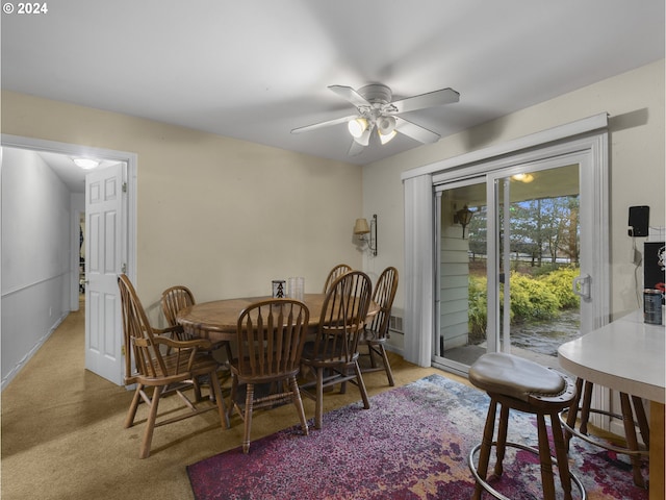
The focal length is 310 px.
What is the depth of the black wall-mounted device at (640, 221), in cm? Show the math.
Endpoints: (638, 205), (638, 237)
Physical span ~ 20.2 cm
Apparent span = 237 - 205 = 32 px
Depth = focal length * physical span / apparent span = 310 * 20.2 / 32 = 195.7 cm
